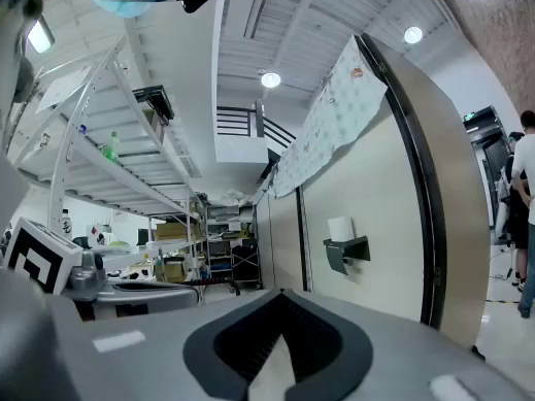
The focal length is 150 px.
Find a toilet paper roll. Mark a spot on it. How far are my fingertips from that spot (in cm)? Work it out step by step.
Where the fingertips would meet: at (276, 286), depth ≈ 10.7 cm
Toilet paper roll: at (340, 228), depth ≈ 58.0 cm
Ahead = object depth - fingertip depth = 58.0 - 10.7 = 47.3 cm
Right of the fingertips ≈ 21.6 cm
Down from the fingertips ≈ 0.5 cm
Total distance = √(ahead² + right² + down²) = √(47.3² + 21.6² + 0.5²) = 52.0 cm
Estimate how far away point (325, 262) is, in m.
0.897
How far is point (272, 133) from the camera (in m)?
3.454
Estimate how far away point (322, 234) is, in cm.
92.6
